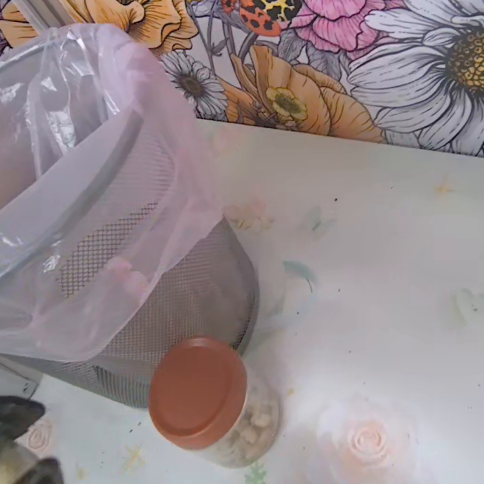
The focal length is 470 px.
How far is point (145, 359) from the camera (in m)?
0.40
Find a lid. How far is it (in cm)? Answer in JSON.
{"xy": [198, 388], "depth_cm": 38.4}
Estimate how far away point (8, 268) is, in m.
0.27
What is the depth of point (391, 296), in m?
0.49
